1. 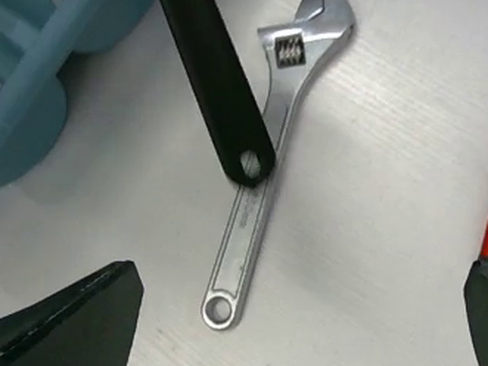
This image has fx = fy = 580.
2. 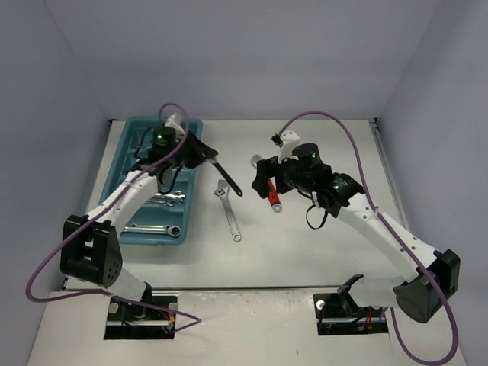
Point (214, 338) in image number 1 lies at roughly 0.39 m from the camera.
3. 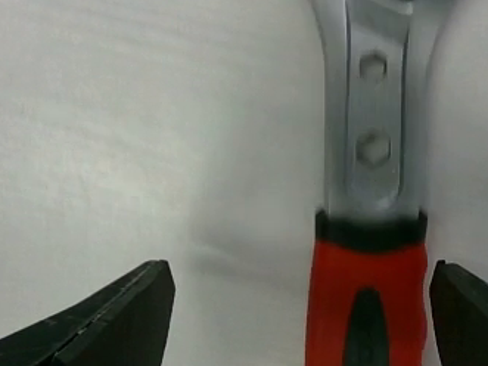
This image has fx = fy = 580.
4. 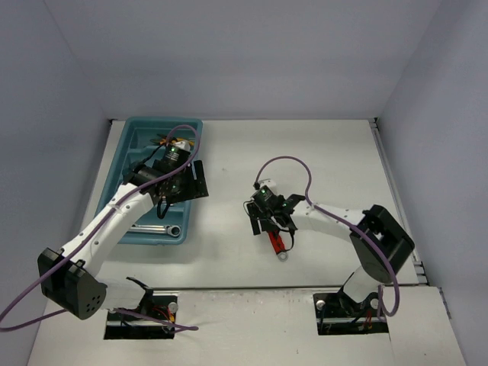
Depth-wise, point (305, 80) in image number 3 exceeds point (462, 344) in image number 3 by 0.03 m.
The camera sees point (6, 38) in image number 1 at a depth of 0.42 m.
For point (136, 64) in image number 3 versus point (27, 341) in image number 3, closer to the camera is point (27, 341) in image number 3.
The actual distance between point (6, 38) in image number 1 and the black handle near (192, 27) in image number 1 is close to 0.23 m.
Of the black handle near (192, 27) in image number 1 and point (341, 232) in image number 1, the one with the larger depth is point (341, 232) in image number 1.
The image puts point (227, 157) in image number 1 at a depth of 0.25 m.
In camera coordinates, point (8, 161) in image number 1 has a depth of 0.41 m.
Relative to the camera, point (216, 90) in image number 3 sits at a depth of 0.15 m.
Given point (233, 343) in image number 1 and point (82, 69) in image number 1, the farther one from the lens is point (82, 69) in image number 1.
